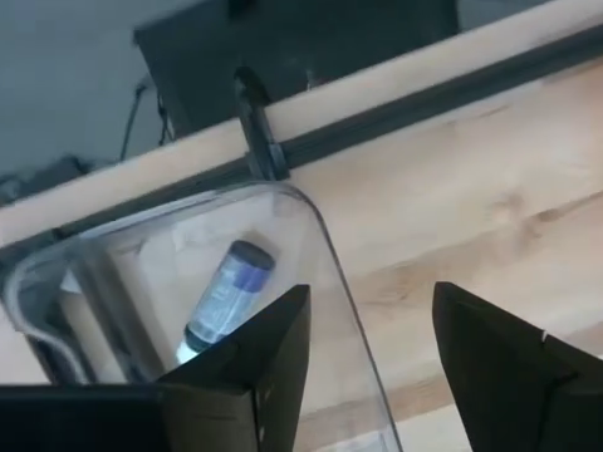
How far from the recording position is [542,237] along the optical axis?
0.997 feet

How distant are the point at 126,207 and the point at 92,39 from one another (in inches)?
37.67

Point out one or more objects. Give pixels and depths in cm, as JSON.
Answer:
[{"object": "small blue-capped bottle", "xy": [224, 296], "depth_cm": 28.6}]

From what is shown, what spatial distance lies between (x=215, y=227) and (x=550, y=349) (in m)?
0.277

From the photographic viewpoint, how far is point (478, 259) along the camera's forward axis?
310 mm

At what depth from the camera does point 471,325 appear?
3.09 inches

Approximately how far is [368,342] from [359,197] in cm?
11.8

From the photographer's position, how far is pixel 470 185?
11.91 inches

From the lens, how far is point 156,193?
0.309 m

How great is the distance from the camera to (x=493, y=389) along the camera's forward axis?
0.071 meters

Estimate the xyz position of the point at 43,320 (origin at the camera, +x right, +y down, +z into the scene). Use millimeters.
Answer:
(-195, 72, 325)

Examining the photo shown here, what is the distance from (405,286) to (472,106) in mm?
148

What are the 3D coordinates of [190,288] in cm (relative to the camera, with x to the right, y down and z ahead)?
(-8.6, 4.9, 32.9)

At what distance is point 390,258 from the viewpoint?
316 mm

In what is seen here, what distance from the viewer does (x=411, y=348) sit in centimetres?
32.6
